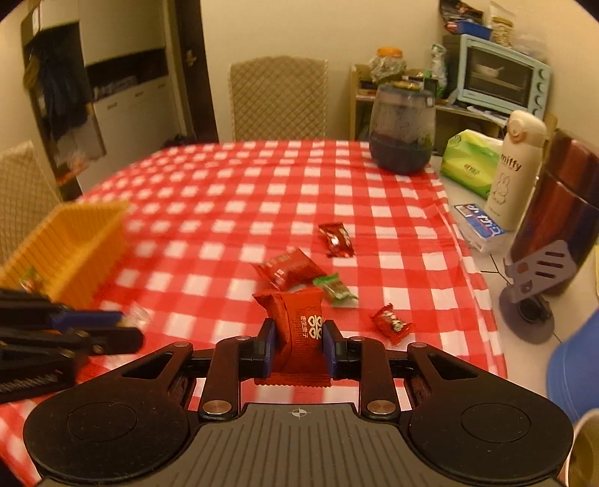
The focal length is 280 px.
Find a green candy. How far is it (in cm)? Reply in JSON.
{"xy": [335, 290], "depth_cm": 27.7}
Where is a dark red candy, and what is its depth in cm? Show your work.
Pixel: (336, 240)
Edge pixels: (325, 244), (349, 236)
Size in pixels = sqrt((349 - 325)^2 + (244 - 236)^2) = 25 px
Physical size ≈ 3.1 cm
Depth = focal length * physical size / size in pixels = 280 * 3.1 / 25 = 34.7 cm
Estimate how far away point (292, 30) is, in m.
0.999
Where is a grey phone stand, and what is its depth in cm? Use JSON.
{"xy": [535, 277], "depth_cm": 21.2}
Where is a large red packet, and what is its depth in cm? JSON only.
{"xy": [288, 268], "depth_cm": 28.2}
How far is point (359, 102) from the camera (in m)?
0.896
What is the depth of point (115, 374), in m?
0.062
